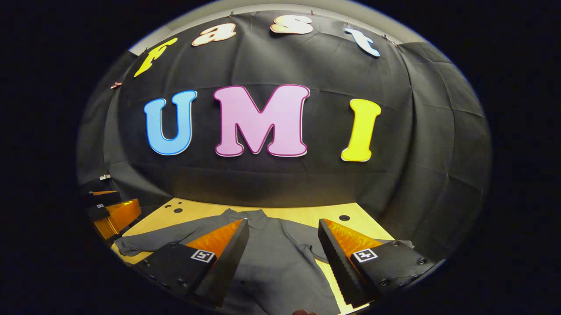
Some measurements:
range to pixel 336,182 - 63 centimetres
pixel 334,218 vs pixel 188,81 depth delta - 17 centimetres
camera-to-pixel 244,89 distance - 44 centimetres
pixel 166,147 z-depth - 49 centimetres
